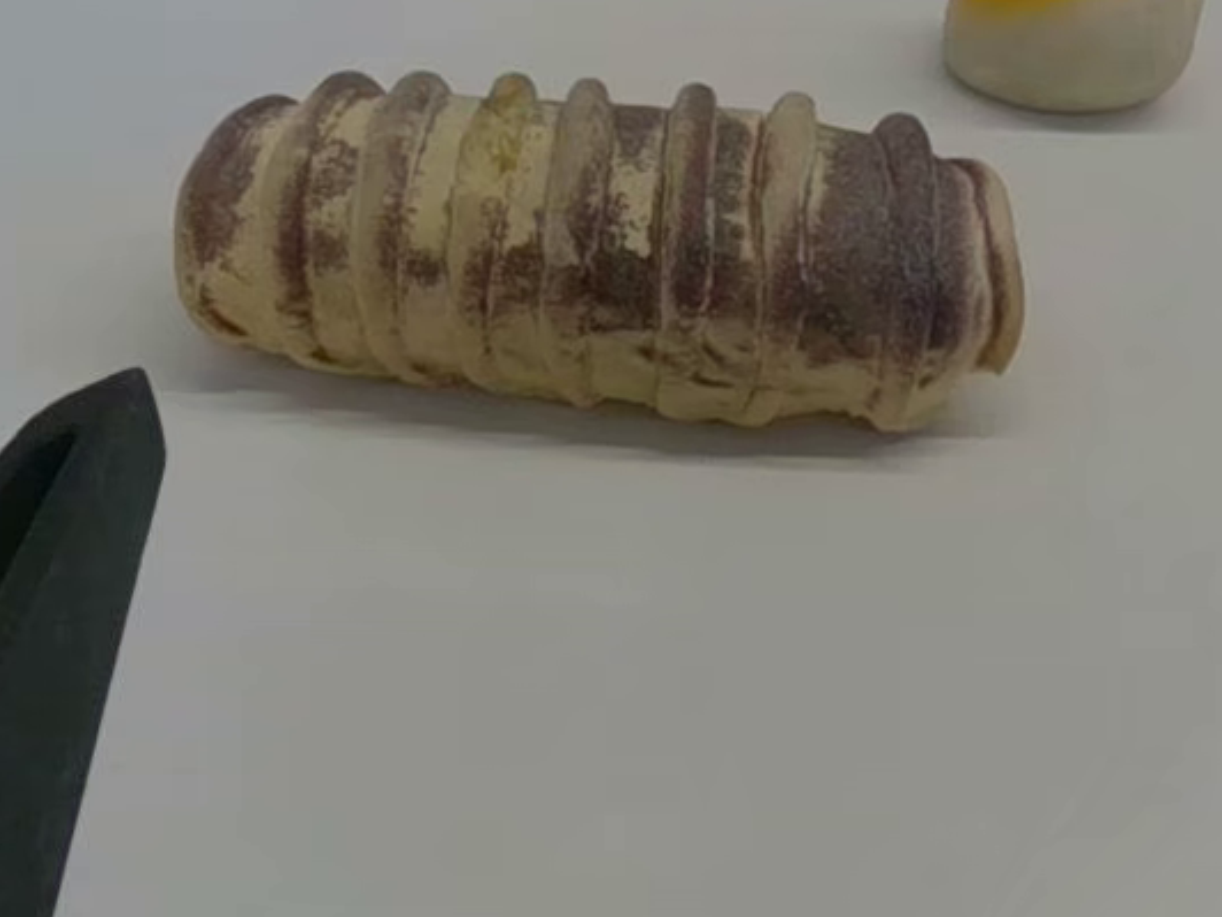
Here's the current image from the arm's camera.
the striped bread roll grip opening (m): 0.059
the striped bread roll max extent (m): 0.160
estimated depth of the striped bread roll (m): 0.267
